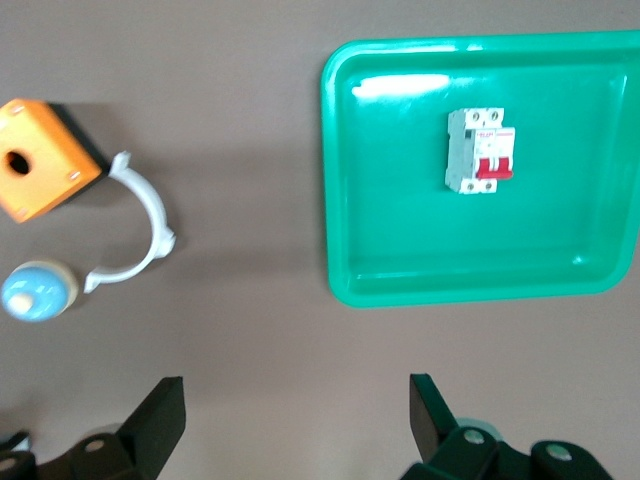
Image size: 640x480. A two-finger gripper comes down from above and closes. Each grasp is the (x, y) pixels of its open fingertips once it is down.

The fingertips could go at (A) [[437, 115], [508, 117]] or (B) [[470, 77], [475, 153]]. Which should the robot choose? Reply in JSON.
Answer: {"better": "A", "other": "finger_hits_object"}

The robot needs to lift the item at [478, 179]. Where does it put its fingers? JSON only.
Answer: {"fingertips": [[480, 193], [487, 102]]}

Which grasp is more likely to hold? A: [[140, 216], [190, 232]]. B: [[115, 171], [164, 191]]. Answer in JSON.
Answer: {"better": "A", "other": "slips"}

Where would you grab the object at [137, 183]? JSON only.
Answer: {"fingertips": [[146, 234], [184, 247]]}

